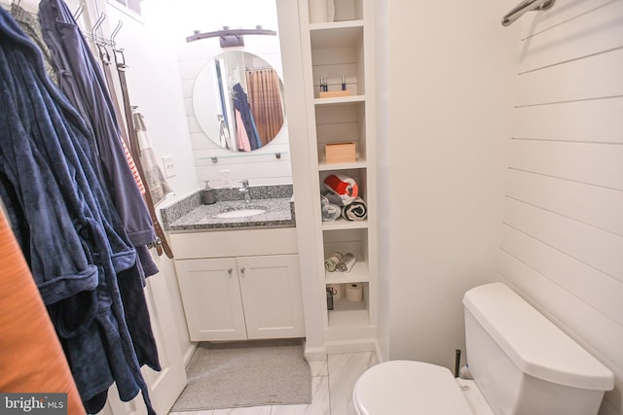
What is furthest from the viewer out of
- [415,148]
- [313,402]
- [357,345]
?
[357,345]

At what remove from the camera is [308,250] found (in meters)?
1.62

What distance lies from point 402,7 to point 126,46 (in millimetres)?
1299

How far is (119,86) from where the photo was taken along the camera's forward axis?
1267 mm

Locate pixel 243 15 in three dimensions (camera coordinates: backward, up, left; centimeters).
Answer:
(-192, 127, 45)

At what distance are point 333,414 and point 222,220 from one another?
1.19 m

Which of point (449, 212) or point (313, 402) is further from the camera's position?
point (313, 402)

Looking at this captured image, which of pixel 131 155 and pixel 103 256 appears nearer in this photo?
pixel 103 256

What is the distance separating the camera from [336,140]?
1.80 m

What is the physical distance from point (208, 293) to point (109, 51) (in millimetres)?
1344

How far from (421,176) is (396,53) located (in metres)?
0.48

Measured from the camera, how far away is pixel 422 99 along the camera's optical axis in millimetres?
1137

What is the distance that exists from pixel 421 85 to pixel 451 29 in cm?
21

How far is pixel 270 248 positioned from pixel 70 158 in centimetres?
108

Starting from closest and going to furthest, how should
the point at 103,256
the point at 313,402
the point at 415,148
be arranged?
the point at 103,256, the point at 415,148, the point at 313,402

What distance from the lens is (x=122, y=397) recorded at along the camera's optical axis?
90cm

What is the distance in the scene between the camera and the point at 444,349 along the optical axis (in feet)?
4.62

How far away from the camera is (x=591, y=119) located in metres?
0.82

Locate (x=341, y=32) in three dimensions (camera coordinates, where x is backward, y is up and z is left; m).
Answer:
(-1.41, 0.85, -0.14)

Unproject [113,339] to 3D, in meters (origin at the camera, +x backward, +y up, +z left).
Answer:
(-0.85, -0.39, 0.58)

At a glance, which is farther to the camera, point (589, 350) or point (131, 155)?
point (131, 155)

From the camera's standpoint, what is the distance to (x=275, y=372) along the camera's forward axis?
1.75 m

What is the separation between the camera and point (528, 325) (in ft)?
3.10
